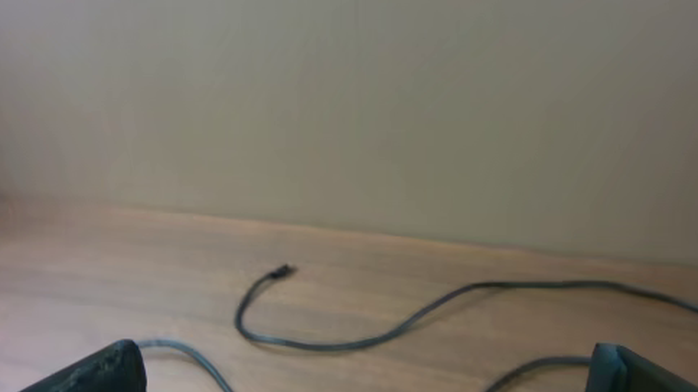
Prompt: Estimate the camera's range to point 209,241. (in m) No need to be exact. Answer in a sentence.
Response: The depth of point 209,241 is 0.66 m.

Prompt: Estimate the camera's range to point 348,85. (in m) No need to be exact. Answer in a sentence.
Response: The depth of point 348,85 is 0.59 m.

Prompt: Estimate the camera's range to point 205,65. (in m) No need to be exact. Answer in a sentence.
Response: The depth of point 205,65 is 0.65 m.

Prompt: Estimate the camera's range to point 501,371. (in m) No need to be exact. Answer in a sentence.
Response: The depth of point 501,371 is 0.39 m.

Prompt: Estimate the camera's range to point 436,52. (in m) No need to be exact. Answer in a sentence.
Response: The depth of point 436,52 is 0.53 m.

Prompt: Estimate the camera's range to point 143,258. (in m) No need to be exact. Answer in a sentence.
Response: The depth of point 143,258 is 0.62 m.

